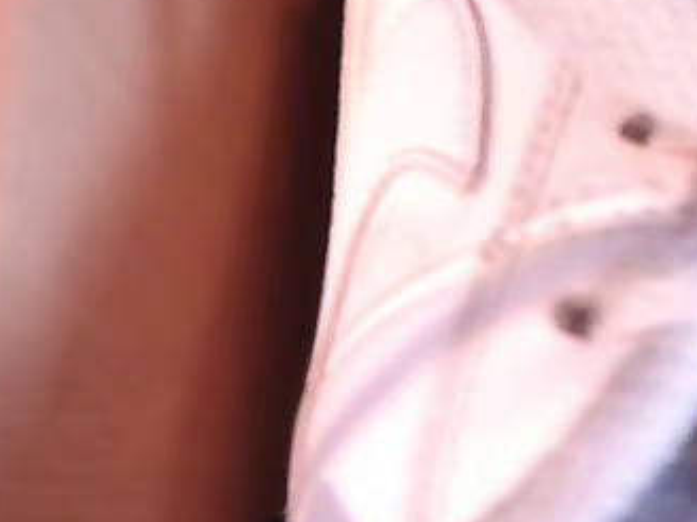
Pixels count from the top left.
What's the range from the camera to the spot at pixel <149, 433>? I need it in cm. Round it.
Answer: Somewhere near 17 centimeters.
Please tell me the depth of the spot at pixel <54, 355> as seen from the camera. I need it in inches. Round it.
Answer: Around 6 inches.
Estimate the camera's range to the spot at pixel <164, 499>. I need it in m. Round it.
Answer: Around 0.17 meters.
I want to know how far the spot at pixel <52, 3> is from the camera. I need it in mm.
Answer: It's roughly 155 millimeters from the lens.
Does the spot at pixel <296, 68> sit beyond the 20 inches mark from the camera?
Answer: no
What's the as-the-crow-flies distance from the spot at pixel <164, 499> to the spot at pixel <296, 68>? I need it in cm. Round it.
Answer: I'd say 8 centimeters.
